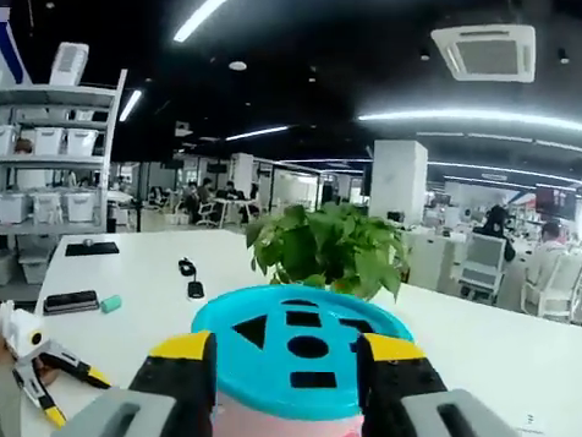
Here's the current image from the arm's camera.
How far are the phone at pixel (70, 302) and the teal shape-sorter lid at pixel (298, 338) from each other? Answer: Around 2 ft, point to point.
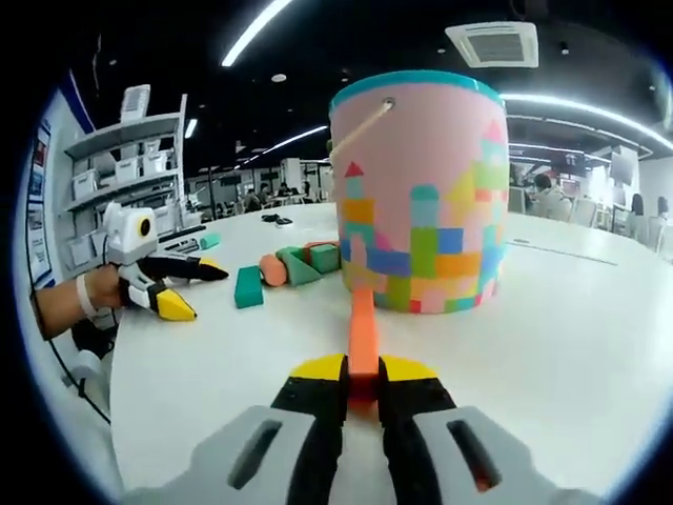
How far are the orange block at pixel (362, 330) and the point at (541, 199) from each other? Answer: Around 11 ft, point to point.
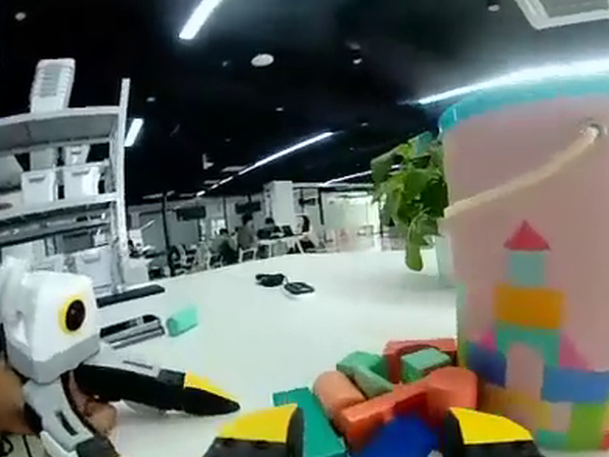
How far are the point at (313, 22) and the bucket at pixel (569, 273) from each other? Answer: Around 10 ft, point to point.
